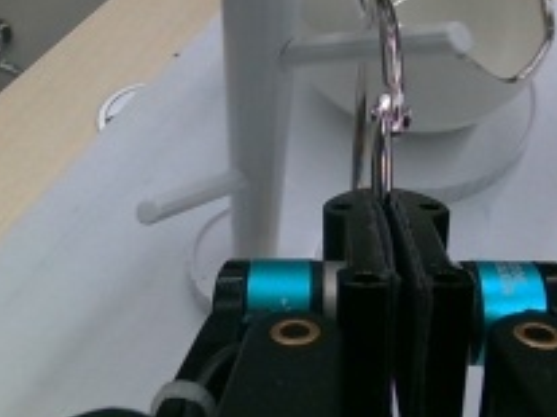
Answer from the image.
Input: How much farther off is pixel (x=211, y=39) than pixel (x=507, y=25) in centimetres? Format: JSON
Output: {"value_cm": 6.4}
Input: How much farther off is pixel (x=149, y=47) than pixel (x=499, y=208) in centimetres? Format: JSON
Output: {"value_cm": 7.7}
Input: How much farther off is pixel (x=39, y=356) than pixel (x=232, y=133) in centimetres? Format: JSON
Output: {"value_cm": 6.1}
